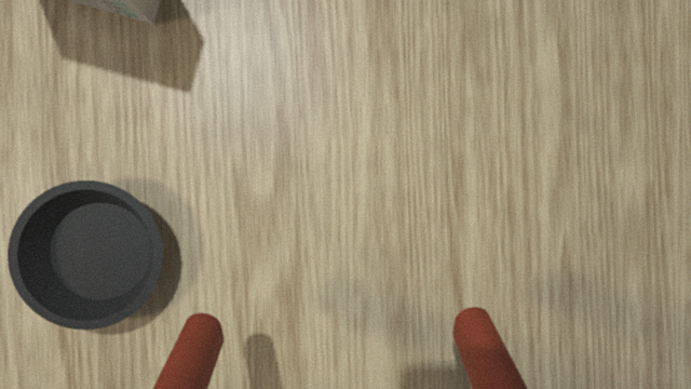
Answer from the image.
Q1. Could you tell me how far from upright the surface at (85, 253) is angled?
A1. 90 deg

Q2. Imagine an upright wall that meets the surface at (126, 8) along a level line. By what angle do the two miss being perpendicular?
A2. 90 deg

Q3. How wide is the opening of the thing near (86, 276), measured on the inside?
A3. 5.0 cm

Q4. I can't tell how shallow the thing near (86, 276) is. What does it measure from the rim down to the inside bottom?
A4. 0.9 cm

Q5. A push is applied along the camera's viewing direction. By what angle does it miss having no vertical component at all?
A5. 87 deg

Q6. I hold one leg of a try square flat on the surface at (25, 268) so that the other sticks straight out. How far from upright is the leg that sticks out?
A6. 62 deg

